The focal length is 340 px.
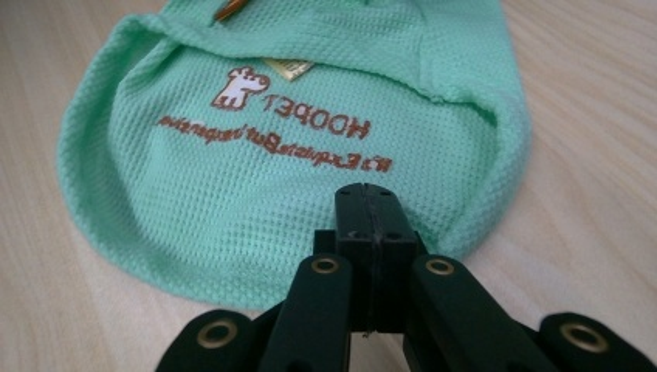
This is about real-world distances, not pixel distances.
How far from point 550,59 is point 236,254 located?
14.3 centimetres

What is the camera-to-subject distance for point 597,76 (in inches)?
5.15

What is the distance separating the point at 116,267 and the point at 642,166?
0.179 meters

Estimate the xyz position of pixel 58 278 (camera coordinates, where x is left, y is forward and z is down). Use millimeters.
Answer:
(97, 120, 33)

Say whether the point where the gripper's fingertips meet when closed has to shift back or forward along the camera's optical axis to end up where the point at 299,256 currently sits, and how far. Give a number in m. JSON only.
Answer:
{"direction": "back", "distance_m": 0.022}

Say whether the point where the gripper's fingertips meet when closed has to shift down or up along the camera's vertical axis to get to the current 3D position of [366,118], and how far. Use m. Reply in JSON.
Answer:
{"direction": "up", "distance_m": 0.029}

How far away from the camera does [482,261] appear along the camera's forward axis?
10.2cm

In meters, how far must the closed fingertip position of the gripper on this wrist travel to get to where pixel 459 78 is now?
0.056

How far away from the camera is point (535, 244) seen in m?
0.107

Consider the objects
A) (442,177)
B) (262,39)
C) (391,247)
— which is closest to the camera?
(391,247)

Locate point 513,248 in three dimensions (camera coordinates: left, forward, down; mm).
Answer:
(-59, 107, 20)

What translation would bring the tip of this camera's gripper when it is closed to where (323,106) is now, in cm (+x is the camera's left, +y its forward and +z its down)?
(1.1, 0.6, -3.4)

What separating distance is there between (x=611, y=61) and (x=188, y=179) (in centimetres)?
16.6

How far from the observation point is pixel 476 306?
58 mm

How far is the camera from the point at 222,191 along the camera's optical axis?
10.1 cm

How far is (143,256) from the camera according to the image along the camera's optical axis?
0.309ft

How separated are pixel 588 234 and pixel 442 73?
7.0cm

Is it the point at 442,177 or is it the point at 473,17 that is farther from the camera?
the point at 473,17

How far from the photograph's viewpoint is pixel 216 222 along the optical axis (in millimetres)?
97

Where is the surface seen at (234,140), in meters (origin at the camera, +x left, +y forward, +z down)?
(0.031, 0.112, -0.015)

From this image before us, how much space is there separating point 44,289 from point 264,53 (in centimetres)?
11.8

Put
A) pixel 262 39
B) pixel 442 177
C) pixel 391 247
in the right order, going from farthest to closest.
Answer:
1. pixel 262 39
2. pixel 442 177
3. pixel 391 247

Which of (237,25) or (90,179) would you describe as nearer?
(90,179)

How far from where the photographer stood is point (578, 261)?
0.340 ft

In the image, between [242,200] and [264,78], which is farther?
[264,78]

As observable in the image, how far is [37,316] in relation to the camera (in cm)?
11.4

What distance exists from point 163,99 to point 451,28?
0.383 ft
